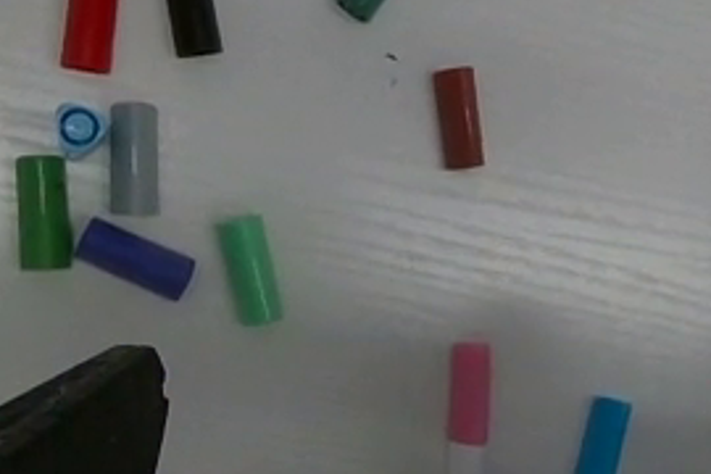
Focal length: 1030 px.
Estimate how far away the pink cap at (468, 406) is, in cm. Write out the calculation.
True span ≈ 3.0 cm
Endpoints: (467, 444), (472, 344)
Span in the image = √((472 − 467)² + (444 − 344)²) = 100 px
Depth = focal length × true span ÷ span in the image = 1030 × 3.0 ÷ 100 = 30.9 cm
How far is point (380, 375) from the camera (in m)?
0.309
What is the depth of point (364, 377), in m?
0.307
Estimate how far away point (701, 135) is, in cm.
34.8
